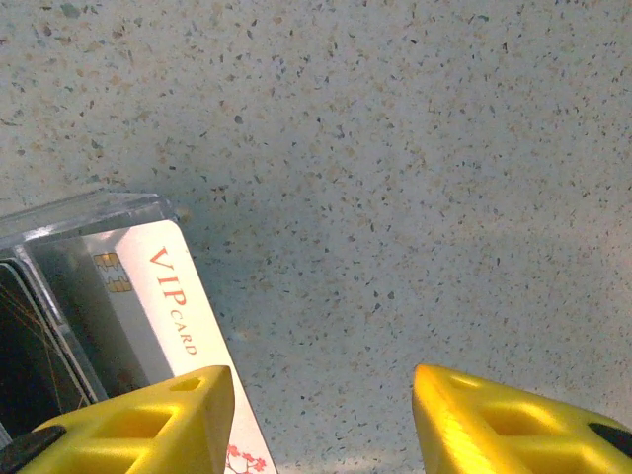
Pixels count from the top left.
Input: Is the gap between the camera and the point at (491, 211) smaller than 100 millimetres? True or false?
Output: false
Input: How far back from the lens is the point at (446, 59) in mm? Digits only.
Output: 177
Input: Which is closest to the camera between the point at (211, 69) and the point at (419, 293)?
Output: point at (211, 69)
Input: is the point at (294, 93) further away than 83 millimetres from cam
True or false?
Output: true
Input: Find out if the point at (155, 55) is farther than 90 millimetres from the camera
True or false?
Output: true
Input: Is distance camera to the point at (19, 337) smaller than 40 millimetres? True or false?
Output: false
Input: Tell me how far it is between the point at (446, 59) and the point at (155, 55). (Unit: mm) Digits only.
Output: 125
